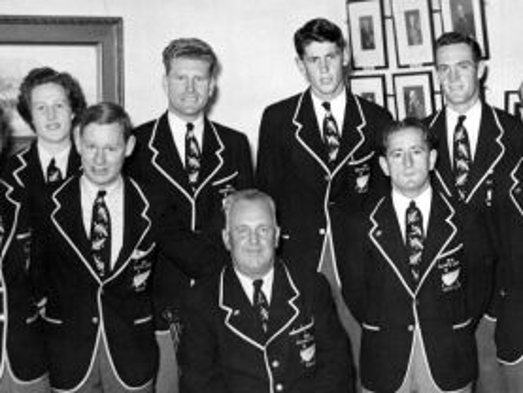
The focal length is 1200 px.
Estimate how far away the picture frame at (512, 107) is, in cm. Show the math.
Edge pixels: (515, 90), (515, 117)
True size ≈ 9.6 cm
Size in pixels = 117 - 90 = 27 px
Depth = focal length * true size / size in pixels = 1200 * 9.6 / 27 = 426.7 cm
